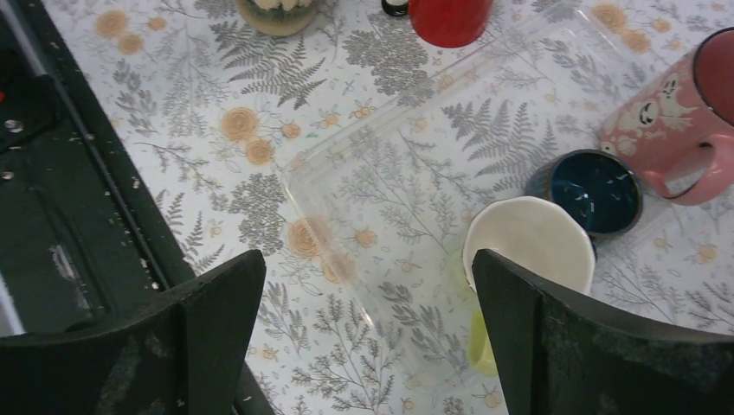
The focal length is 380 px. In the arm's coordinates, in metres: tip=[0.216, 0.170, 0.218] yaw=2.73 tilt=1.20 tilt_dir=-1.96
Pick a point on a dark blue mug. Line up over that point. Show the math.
Dark blue mug: pixel (584, 181)
Spot straight below the gripper: (380, 303)
Gap right in the image ≈ 0.189 m
Gap up in the image ≈ 0.107 m
Image right, in the arm's axes = (cos(yaw), sin(yaw)) = (cos(2.73), sin(2.73)) = (-0.916, 0.400)
Image up, in the arm's axes = (-sin(yaw), cos(yaw)) = (-0.400, -0.916)
Move = gap right × image right + gap up × image up = 0.189 × (-0.916, 0.400) + 0.107 × (-0.400, -0.916) = (-0.216, -0.022) m
Target = tip + move = (0.216, 0.170) + (-0.216, -0.022) = (0.000, 0.148) m
Length of the move = √((-0.216)² + (-0.022)²) = 0.217 m
Lined up already (within 0.02 m)? 0.217 ≥ 0.02, so no
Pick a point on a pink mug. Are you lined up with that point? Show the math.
Pink mug: pixel (668, 131)
Spot straight below the gripper: (380, 303)
Gap right in the image ≈ 0.228 m
Gap up in the image ≈ 0.121 m
Image right, in the arm's axes = (cos(yaw), sin(yaw)) = (cos(2.73), sin(2.73)) = (-0.916, 0.400)
Image up, in the arm's axes = (-sin(yaw), cos(yaw)) = (-0.400, -0.916)
Move = gap right × image right + gap up × image up = 0.228 × (-0.916, 0.400) + 0.121 × (-0.400, -0.916) = (-0.257, -0.020) m
Target = tip + move = (0.216, 0.170) + (-0.257, -0.020) = (-0.041, 0.150) m
Length of the move = √((-0.257)² + (-0.020)²) = 0.258 m
Lined up (within 0.02 m)? 0.258 ≥ 0.02, so no
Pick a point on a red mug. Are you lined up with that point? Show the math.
Red mug: pixel (449, 21)
Spot straight below the gripper: (380, 303)
Gap right in the image ≈ 0.074 m
Gap up in the image ≈ 0.276 m
Image right, in the arm's axes = (cos(yaw), sin(yaw)) = (cos(2.73), sin(2.73)) = (-0.916, 0.400)
Image up, in the arm's axes = (-sin(yaw), cos(yaw)) = (-0.400, -0.916)
Move = gap right × image right + gap up × image up = 0.074 × (-0.916, 0.400) + 0.276 × (-0.400, -0.916) = (-0.178, -0.223) m
Target = tip + move = (0.216, 0.170) + (-0.178, -0.223) = (0.038, -0.053) m
Length of the move = √((-0.178)² + (-0.223)²) = 0.285 m
Lined up (within 0.02 m)? 0.285 ≥ 0.02, so no
